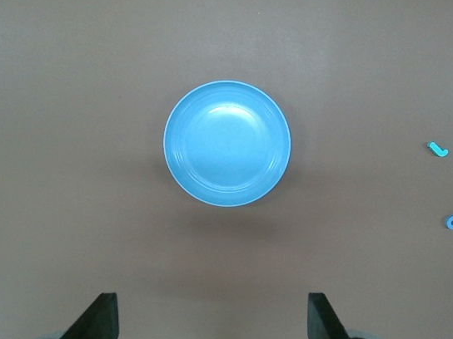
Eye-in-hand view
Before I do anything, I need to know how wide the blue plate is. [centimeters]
20 cm
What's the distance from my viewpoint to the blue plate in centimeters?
52 cm
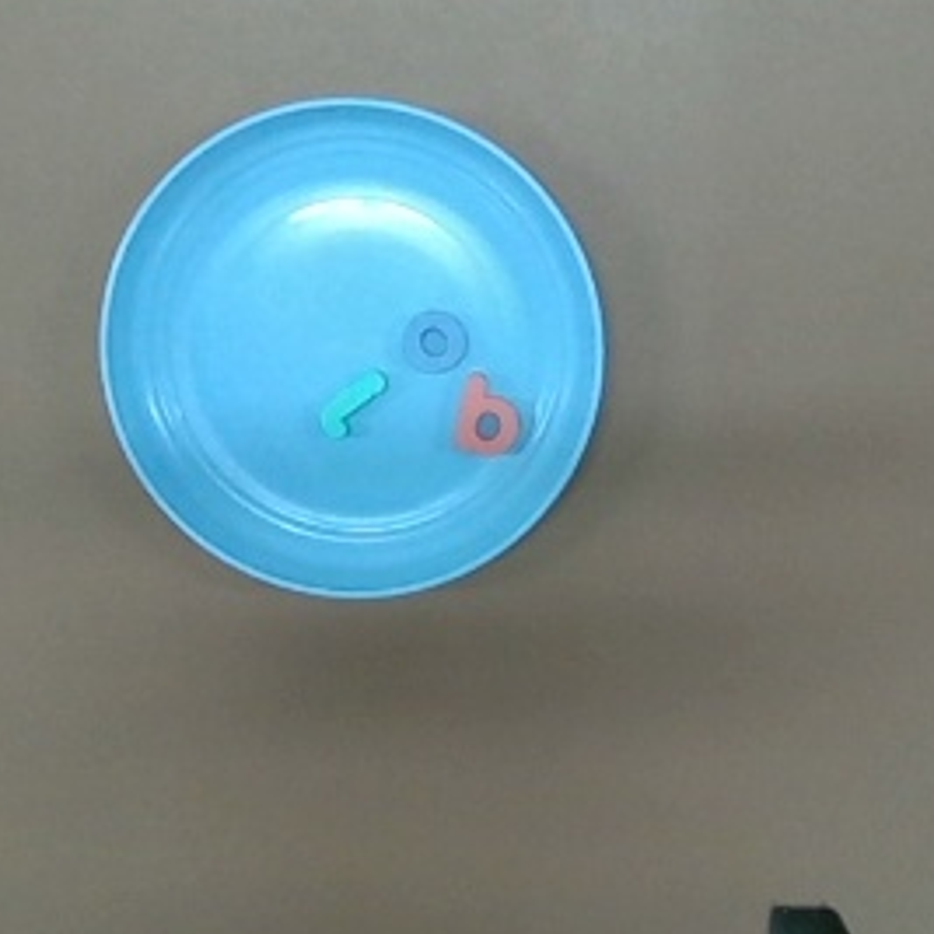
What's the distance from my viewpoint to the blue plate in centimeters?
55 cm
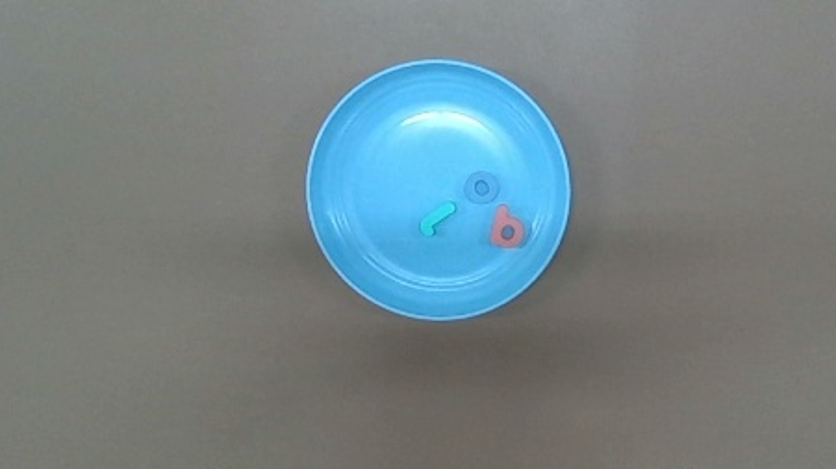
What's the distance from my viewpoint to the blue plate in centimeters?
55 cm
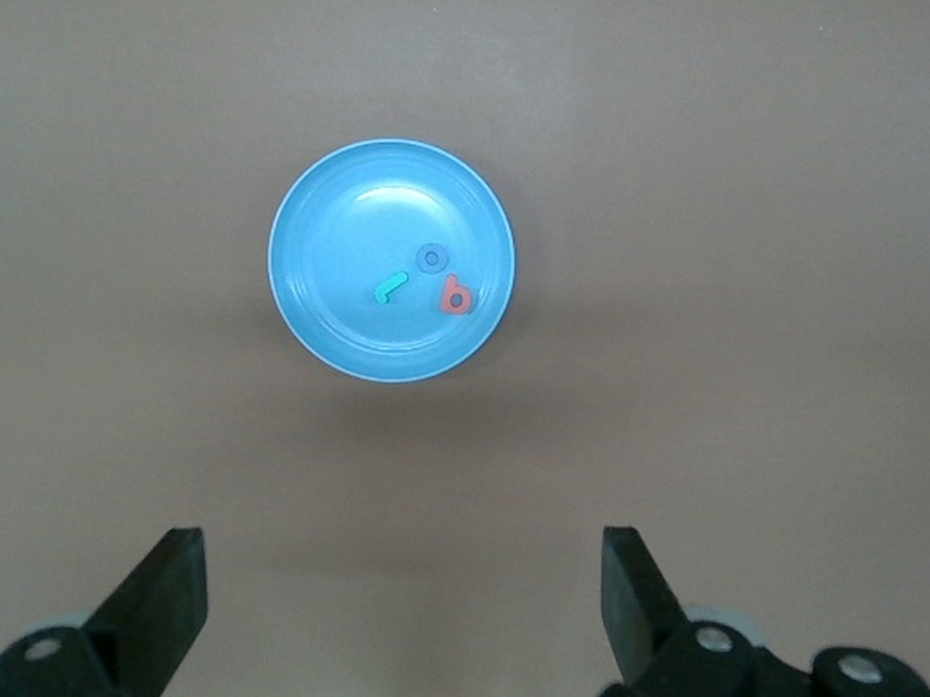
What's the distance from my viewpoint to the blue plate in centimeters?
56 cm
